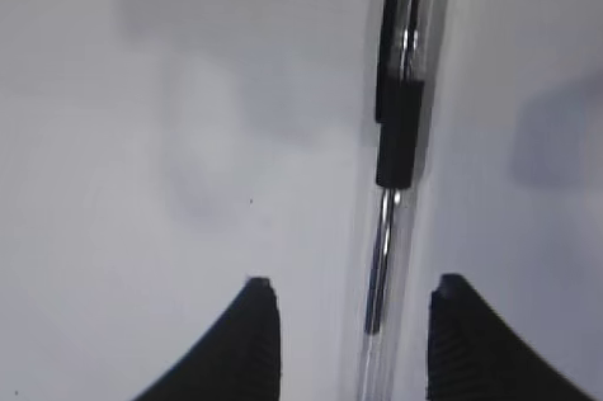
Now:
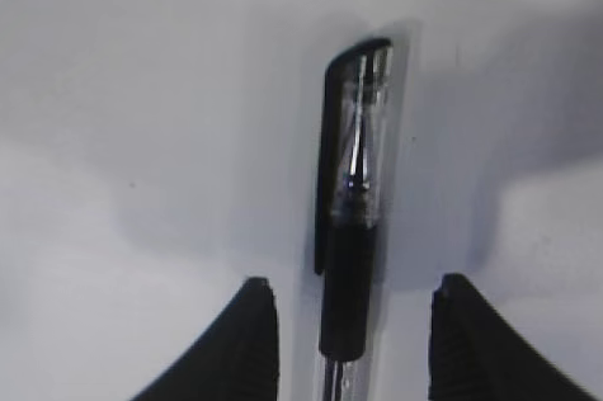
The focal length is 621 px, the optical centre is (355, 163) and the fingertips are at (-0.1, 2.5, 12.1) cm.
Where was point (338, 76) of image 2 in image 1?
out of view
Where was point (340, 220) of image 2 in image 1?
[395, 72]
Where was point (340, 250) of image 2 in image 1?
[393, 100]
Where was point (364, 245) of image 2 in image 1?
[413, 95]
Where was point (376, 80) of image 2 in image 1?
out of view
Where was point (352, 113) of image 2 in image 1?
out of view
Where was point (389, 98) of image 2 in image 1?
out of view
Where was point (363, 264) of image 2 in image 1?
[412, 111]
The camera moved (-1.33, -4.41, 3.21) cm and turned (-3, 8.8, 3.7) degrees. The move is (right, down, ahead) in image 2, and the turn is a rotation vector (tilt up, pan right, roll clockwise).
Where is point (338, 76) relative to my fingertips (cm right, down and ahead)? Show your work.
In image 1: out of view, so can't triangulate
Depth ~ 12.1 cm
Right of the camera = (x - centre x) * depth / focal length = (338 - 355) * 12.1 / 621 = -0.3 cm
Down from the camera = (y - centre y) * depth / focal length = (76 - 163) * 12.1 / 621 = -1.7 cm
From the fingertips = (right, down, depth) - fingertips = (-0.3, -1.7, 12.1) - (-0.1, 2.5, 12.1) = (-0.2, -4.2, 0.0) cm
If I closed now, would that point be between the fingertips? no
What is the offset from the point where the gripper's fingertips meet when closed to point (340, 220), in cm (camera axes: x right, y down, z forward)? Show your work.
In image 1: (395, 72)
Lens distortion: small
Without the rotation = (395, 72) rotated by (3, -8.8, -3.7) degrees = (292, 39)
Disparity in y = 39 - 220 = -181 px
Pixels from centre = 39 - 163 = -124 px
Depth = (focal length * move down - pixels from centre * move ahead) / disparity = (621 * (-4.41) - (-124) * 3.21) / (-181) = (-2738.61 - (-398.04)) / (-181) = -2340.57 / (-181) = 12.9 cm
Right of the camera = (x - centre x) * depth / focal length = (340 - 355) * 12.9 / 621 = -0.3 cm
Down from the camera = (y - centre y) * depth / focal length = (220 - 163) * 12.9 / 621 = 1.2 cm
From the fingertips = (right, down, depth) - fingertips = (-0.3, 1.2, 12.9) - (-0.1, 2.5, 12.1) = (-0.2, -1.3, 0.8) cm
If I closed now, would that point be between the fingertips? maybe
